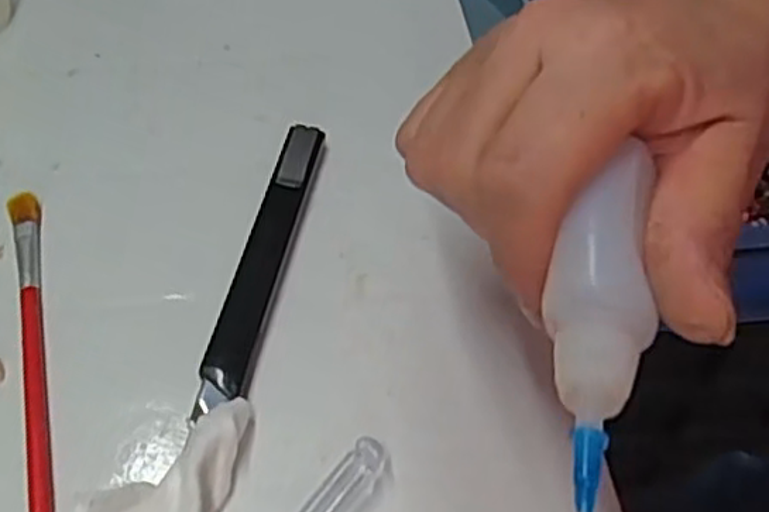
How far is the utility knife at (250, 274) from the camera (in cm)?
30.6
